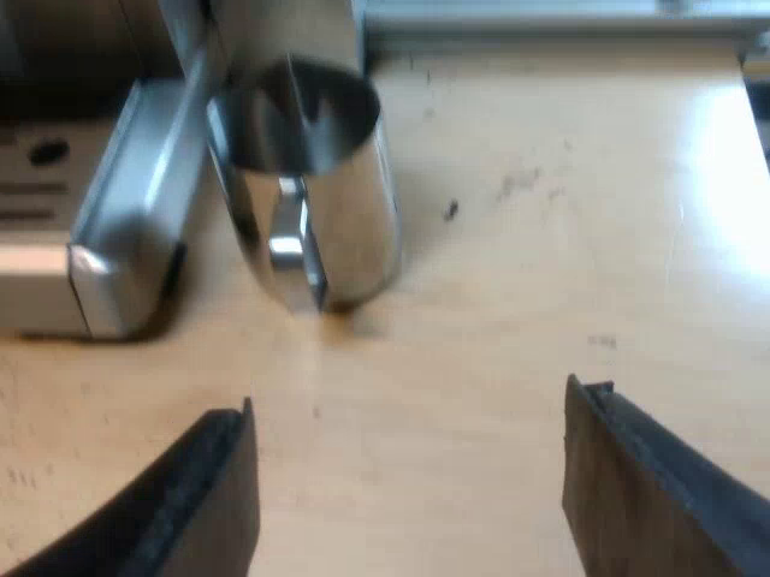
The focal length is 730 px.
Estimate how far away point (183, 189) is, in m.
0.369
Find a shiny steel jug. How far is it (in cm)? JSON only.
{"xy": [297, 141], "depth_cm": 33.4}
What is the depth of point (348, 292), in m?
0.340
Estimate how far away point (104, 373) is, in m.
0.334
